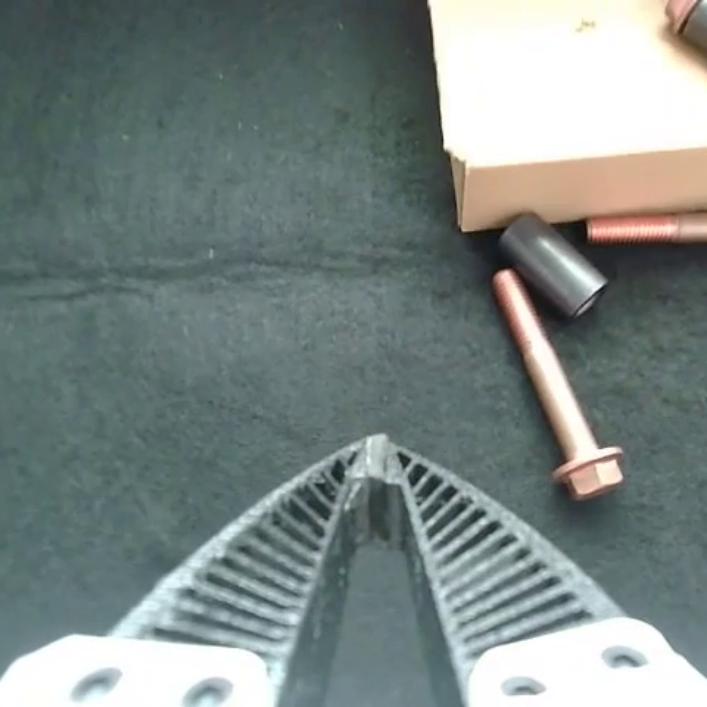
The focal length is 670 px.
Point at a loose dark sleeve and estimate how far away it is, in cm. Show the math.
Location: (556, 265)
Endpoints: (509, 223), (591, 306)
Apparent size = sqrt((591 - 509)**2 + (306 - 223)**2) = 117 px
Physical size ~ 3.9 cm
Distance = focal length * physical size / apparent size = 670 * 3.9 / 117 = 22.3 cm
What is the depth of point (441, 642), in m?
0.085
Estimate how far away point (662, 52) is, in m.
0.263
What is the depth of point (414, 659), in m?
0.183
